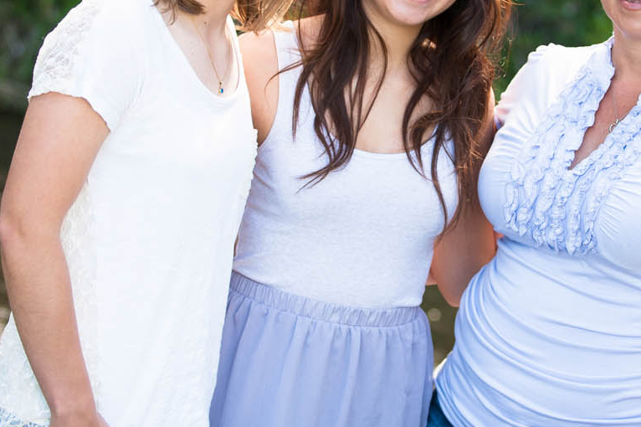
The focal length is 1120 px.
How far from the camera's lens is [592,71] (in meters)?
2.22

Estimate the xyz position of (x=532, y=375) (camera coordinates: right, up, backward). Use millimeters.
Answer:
(395, -301, -2087)

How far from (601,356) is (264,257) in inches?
27.0

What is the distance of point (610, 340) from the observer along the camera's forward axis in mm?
2022

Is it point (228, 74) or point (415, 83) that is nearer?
point (228, 74)

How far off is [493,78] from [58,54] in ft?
3.79

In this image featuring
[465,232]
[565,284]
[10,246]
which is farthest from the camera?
[465,232]

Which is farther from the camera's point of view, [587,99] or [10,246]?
[587,99]

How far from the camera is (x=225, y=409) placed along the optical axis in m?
2.24

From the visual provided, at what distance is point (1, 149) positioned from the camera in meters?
6.93

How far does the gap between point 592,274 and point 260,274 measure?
66 centimetres

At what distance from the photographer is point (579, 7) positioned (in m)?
7.60

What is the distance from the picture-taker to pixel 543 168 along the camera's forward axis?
6.97 feet

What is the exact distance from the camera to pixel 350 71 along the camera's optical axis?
2.33m

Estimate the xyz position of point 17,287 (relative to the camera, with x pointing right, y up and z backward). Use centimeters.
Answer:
(-45, -11, -171)

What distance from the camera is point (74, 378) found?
1752 mm

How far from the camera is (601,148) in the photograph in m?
2.06

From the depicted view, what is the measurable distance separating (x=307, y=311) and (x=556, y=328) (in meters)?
0.49

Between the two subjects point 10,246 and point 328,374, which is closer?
point 10,246

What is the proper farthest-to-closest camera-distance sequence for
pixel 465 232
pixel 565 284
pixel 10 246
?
pixel 465 232 > pixel 565 284 > pixel 10 246

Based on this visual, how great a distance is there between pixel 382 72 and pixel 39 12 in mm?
5821

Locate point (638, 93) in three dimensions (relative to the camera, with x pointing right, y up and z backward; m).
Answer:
(0.62, 0.23, -2.14)

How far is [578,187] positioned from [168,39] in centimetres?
79
